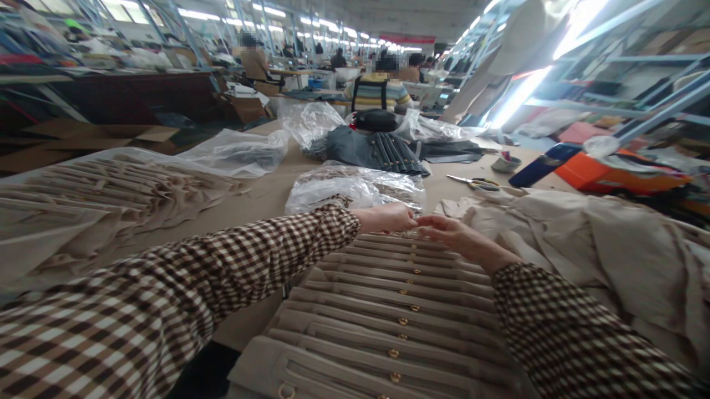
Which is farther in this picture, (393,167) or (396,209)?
(393,167)

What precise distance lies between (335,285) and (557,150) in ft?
2.579

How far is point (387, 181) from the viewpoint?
487mm

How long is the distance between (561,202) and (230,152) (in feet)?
2.945

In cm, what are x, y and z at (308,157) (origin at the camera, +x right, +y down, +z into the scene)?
(-18.0, -22.1, 65.1)

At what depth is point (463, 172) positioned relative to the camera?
685 millimetres

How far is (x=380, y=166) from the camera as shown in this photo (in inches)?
23.02

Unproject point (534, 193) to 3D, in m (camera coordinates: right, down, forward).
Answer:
(0.394, -0.026, 0.387)

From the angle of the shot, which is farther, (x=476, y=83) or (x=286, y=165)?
(x=476, y=83)

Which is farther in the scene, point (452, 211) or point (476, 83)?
point (476, 83)

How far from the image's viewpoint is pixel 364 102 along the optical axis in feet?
4.168

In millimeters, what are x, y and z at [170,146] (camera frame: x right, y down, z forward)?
(-2141, -854, 1998)

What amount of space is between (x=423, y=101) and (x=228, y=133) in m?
1.536

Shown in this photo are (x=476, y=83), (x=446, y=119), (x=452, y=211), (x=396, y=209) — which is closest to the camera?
(x=396, y=209)

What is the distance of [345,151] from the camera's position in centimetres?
61.8

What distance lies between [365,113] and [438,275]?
0.862 meters

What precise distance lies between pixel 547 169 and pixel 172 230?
1.026 metres

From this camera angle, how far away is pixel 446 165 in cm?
71.5

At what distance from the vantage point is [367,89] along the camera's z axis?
1215 mm

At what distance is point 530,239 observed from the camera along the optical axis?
32.5 cm

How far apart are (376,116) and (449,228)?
0.740m

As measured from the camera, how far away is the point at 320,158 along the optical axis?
651 millimetres

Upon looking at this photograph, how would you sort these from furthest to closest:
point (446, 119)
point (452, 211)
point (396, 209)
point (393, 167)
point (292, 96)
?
point (292, 96)
point (446, 119)
point (393, 167)
point (452, 211)
point (396, 209)
